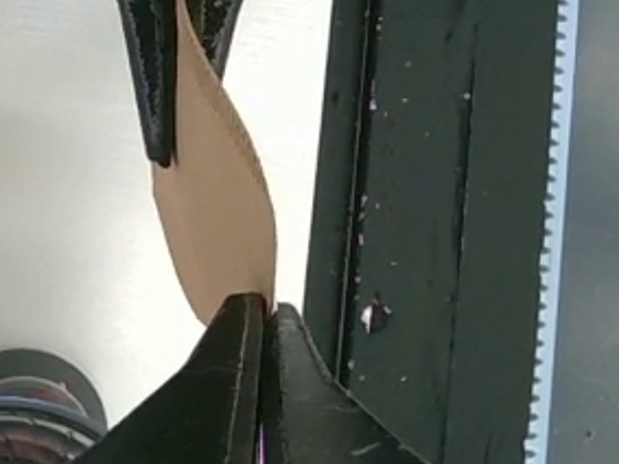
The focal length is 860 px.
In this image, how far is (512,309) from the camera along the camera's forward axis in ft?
1.688

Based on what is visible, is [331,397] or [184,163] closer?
[331,397]

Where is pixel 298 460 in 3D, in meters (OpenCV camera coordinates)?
(-0.001, 0.021, 0.080)

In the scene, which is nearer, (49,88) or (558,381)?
(49,88)

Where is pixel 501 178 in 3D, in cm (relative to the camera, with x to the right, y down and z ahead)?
(11.3, -3.2, 51.4)

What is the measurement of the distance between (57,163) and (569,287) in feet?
1.018

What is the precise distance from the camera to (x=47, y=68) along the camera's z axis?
44.4 cm

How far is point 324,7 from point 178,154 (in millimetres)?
351

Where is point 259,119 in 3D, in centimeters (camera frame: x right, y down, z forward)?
(-2.9, -6.3, 47.9)

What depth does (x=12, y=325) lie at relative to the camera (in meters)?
0.436

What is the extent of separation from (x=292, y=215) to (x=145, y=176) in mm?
85

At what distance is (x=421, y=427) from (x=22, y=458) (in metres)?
0.283

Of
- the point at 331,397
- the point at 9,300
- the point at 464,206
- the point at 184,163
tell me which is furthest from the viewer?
the point at 464,206

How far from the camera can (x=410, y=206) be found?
1.641 feet

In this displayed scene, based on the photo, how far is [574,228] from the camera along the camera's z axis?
0.531 m

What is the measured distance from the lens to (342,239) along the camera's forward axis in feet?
1.620

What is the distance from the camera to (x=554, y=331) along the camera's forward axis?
0.525m

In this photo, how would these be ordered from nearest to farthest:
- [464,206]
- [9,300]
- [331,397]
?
[331,397] < [9,300] < [464,206]

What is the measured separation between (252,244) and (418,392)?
0.380m

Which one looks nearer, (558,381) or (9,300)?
(9,300)

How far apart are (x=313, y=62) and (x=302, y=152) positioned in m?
0.052

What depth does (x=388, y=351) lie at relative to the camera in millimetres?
495

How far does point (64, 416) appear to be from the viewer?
251 millimetres
